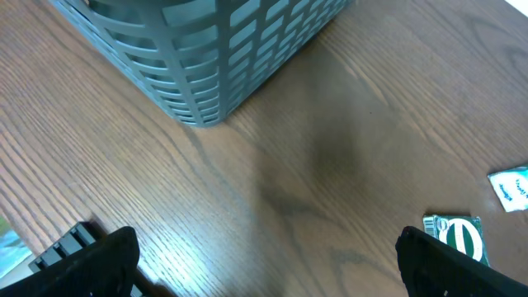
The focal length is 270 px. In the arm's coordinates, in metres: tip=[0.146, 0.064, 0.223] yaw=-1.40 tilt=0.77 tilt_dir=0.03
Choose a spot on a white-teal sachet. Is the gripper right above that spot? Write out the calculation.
White-teal sachet: at (514, 189)
Spot straight below the gripper: (238, 236)
Error right in the image ≈ 0.362 m
Error up in the image ≈ 0.061 m
Image right, in the arm's axes = (cos(yaw), sin(yaw)) = (cos(-1.40), sin(-1.40)) = (0.170, -0.985)
Image up, in the arm's axes = (-sin(yaw), cos(yaw)) = (0.985, 0.170)
Move = error right × image right + error up × image up = 0.362 × (0.170, -0.985) + 0.061 × (0.985, 0.170) = (0.122, -0.346) m
Target = tip + move = (0.146, 0.064) + (0.122, -0.346) = (0.268, -0.282) m
Length of the move = √(0.122² + (-0.346)²) = 0.367 m
Lined up (within 0.02 m)? 0.367 ≥ 0.02, so no
